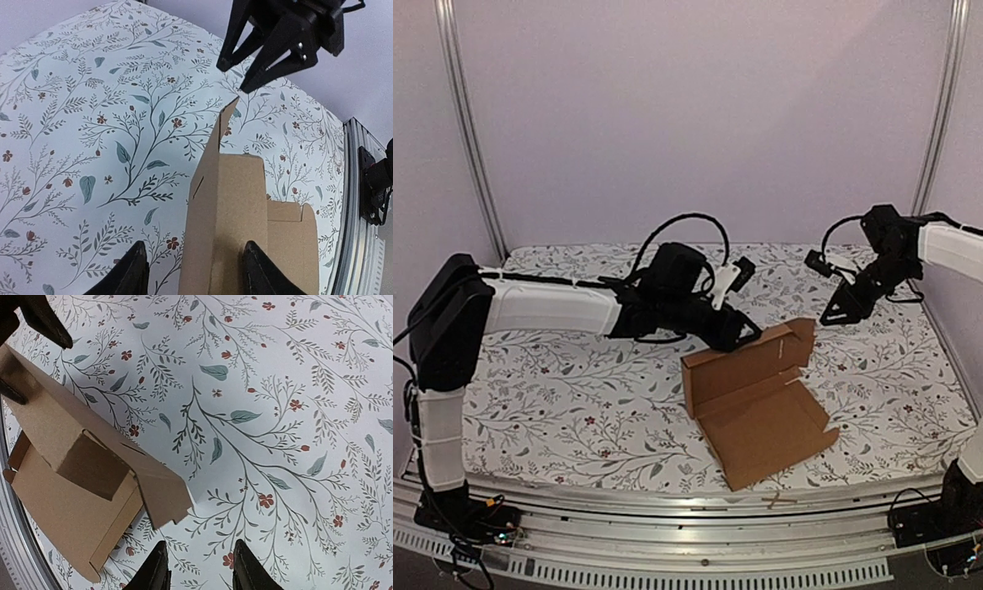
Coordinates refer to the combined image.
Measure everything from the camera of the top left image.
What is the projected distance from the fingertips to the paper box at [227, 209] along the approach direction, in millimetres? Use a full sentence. The approach depth from the fingertips to the paper box at [227, 209] is about 20 millimetres.
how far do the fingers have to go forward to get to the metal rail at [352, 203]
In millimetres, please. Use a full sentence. The axial distance from the jaws to the metal rail at [352, 203] is 186 millimetres.
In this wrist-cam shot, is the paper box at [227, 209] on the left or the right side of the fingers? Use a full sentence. Horizontally, the paper box at [227, 209] is offset from the gripper to the right.
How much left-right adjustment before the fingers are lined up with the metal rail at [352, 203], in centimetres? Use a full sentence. To be in line with the metal rail at [352, 203], the fingertips should slide 31.3 centimetres to the right.
